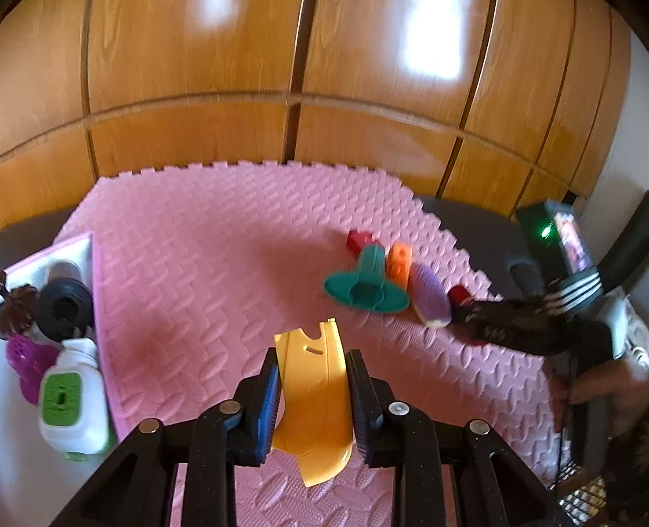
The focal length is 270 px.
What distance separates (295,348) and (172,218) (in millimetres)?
269

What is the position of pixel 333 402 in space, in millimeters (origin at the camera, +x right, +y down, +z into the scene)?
(4, 54, 97)

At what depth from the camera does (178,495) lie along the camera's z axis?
0.090 m

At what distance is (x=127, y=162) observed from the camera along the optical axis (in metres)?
0.369

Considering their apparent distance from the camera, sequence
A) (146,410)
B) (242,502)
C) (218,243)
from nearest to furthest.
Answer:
1. (242,502)
2. (146,410)
3. (218,243)

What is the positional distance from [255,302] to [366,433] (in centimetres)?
17.4

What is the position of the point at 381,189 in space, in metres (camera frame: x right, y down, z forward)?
(0.101, -0.132, 0.462)

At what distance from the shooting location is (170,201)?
323mm

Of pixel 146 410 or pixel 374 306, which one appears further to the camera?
pixel 374 306

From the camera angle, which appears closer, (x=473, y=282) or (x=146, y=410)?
(x=146, y=410)

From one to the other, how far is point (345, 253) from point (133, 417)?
25.7cm

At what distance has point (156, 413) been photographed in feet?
0.439

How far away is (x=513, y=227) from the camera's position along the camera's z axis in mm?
581

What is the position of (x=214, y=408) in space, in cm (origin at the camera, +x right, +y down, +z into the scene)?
(-3.5, 4.5, 7.1)

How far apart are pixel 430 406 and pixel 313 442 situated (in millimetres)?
131

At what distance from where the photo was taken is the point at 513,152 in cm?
58.7

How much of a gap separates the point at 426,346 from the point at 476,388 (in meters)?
0.064

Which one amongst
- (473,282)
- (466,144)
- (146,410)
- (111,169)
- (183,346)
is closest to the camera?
(146,410)

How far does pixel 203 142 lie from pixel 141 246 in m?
0.248

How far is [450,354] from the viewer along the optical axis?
0.221 metres

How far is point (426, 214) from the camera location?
0.425m

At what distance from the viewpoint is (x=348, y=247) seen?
0.309m

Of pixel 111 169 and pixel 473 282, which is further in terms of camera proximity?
pixel 111 169
